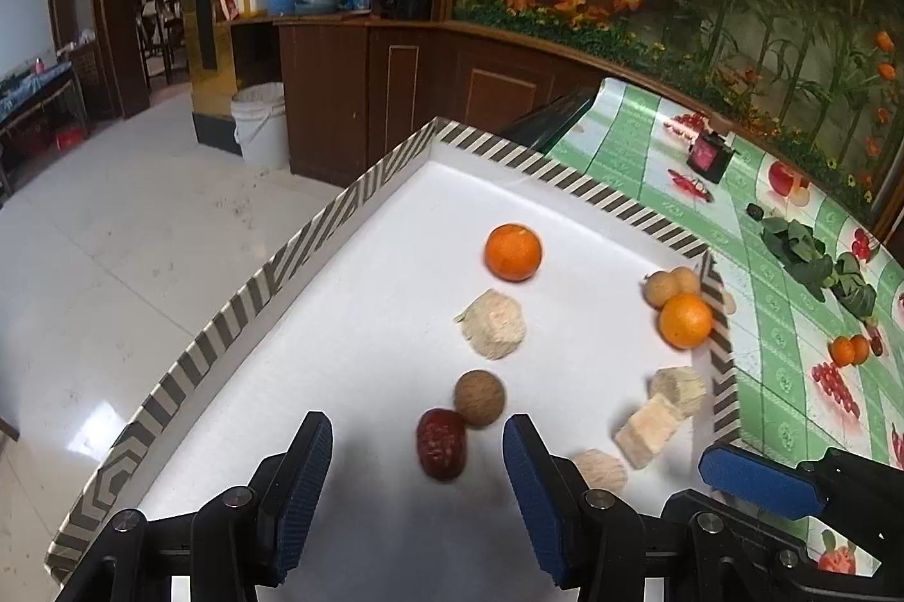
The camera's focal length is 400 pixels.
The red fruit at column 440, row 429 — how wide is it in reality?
18 mm
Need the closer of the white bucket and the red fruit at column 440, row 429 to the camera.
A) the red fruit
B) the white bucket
A
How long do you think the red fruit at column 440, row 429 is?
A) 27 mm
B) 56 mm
A
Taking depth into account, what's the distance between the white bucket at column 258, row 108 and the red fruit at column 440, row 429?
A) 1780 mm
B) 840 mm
A
